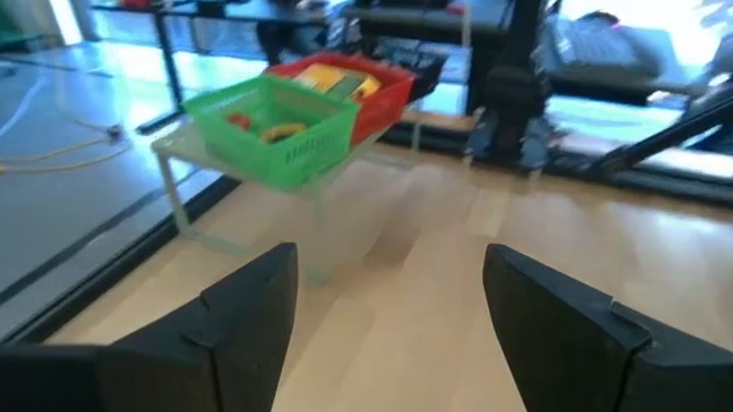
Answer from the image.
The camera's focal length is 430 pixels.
**Question:** What forward advance puts the fingertips level with the red basket at (382, 104), in millimetres? Answer in JSON.
**Answer:** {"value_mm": 379}

**Question:** Going 200 millimetres along the direction the fingers point: short of the green basket at (274, 101) still? Answer in JSON.
**Answer:** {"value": true}

**Question:** Identify whether the green basket at (274, 101) is left or right of the gripper in the image. Answer in JSON.
**Answer:** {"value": "left"}

